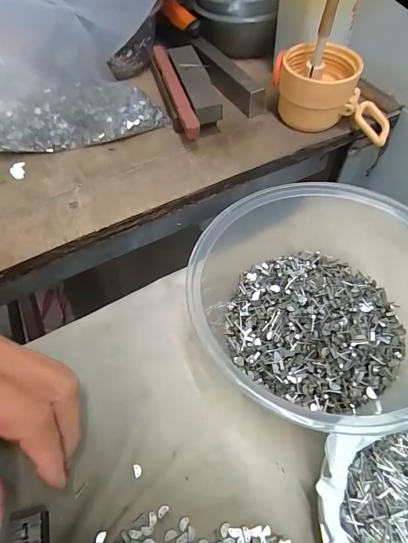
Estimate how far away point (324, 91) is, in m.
0.267
